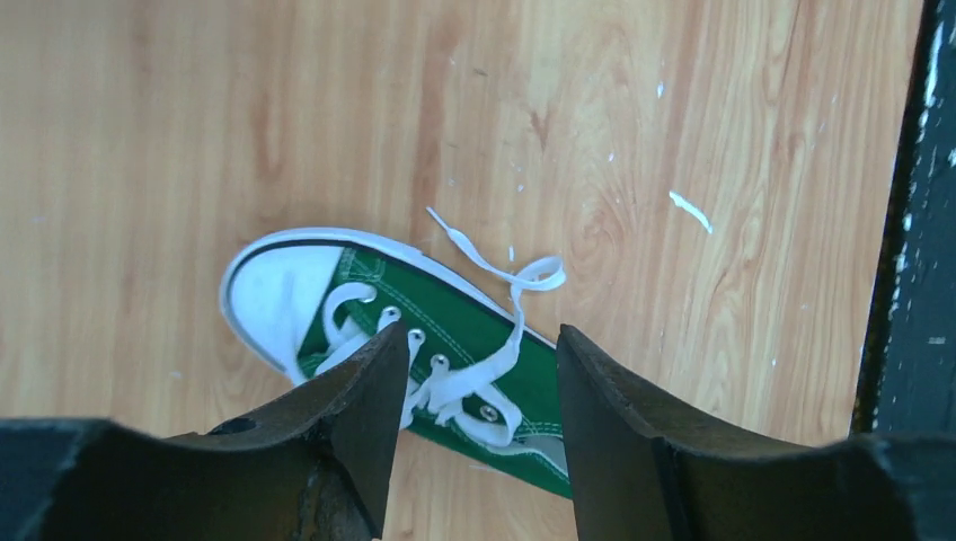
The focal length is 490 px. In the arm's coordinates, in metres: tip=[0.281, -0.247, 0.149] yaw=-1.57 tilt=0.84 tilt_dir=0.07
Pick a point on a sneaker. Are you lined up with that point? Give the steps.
Sneaker: at (320, 282)
Going straight down, the gripper lands at: (501, 292)
Error right in the image ≈ -0.092 m
Error up in the image ≈ 0.007 m
Image right, in the arm's axes = (cos(yaw), sin(yaw)) = (cos(-1.57), sin(-1.57)) = (0.001, -1.000)
Image up, in the arm's axes = (-sin(yaw), cos(yaw)) = (1.000, 0.001)
Move = error right × image right + error up × image up = -0.092 × (0.001, -1.000) + 0.007 × (1.000, 0.001) = (0.007, 0.092) m
New position = tip + move = (0.281, -0.247) + (0.007, 0.092) = (0.288, -0.155) m
Length of the move = √(0.007² + 0.092²) = 0.092 m
Lined up (within 0.02 m)? 0.092 ≥ 0.02, so no
